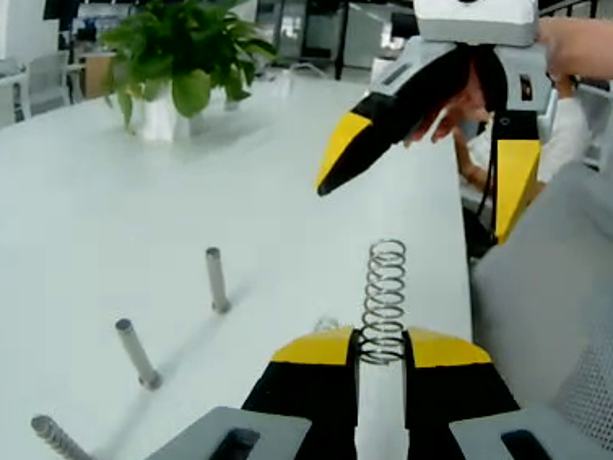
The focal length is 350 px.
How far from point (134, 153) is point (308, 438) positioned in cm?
63.0

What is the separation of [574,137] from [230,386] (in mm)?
1037

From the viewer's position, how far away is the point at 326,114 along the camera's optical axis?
3.048 ft

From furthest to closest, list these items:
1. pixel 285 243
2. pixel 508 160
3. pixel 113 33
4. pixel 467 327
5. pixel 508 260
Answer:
pixel 113 33
pixel 285 243
pixel 508 260
pixel 467 327
pixel 508 160

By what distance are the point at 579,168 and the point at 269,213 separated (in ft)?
1.134

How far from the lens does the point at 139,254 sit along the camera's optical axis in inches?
13.05

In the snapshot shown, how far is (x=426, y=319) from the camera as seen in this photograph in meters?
0.277

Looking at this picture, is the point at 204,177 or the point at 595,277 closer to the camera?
the point at 595,277

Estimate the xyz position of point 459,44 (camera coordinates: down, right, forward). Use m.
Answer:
(-0.115, 0.093, 0.177)

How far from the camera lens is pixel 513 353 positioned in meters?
0.231

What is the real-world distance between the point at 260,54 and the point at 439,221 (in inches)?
18.15

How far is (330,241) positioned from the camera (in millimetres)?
380

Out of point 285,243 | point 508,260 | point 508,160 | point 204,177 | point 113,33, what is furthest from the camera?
point 113,33

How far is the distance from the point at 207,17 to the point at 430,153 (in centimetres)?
52.8

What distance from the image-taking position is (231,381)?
0.221 m

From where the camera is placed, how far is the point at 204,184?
1.583 ft

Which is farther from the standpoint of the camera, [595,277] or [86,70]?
[86,70]

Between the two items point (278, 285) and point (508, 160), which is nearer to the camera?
point (508, 160)

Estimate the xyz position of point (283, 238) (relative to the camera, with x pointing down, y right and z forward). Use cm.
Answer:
(0.9, -2.5, 38.1)

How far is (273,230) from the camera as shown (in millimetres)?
393

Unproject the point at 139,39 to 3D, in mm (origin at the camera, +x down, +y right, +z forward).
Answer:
(-323, -324, 507)

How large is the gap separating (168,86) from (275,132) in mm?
263

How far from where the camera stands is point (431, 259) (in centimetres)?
35.5
